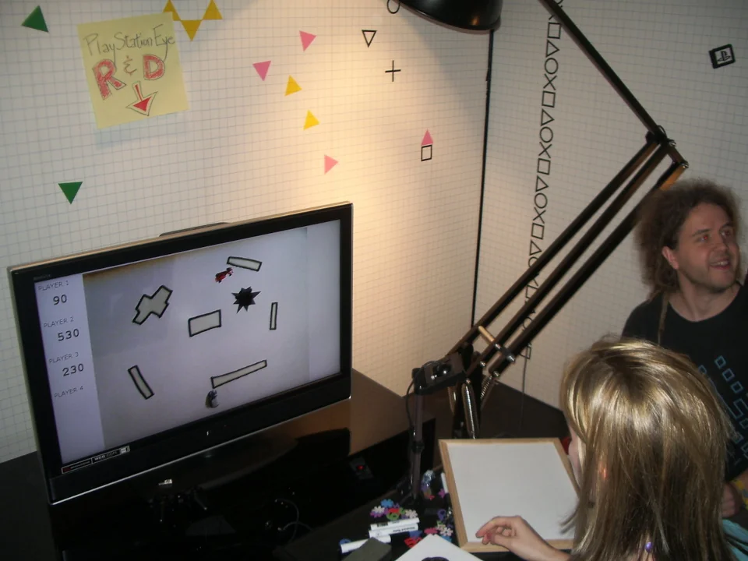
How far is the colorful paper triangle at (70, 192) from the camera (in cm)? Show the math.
Edges: (58, 184), (81, 184)
Actual span ≈ 6.5 cm
Span in the image = 81 - 58 = 23 px
Focal length ≈ 760 px
Distance = focal length * actual span / span in the image = 760 * 6.5 / 23 = 214.8 cm
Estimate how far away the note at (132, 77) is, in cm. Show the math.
Edges: (124, 17), (142, 119)
Actual span ≈ 28.6 cm
Span in the image = sqrt((142 - 124)^2 + (119 - 17)^2) = 104 px
Distance = focal length * actual span / span in the image = 760 * 28.6 / 104 = 209.0 cm
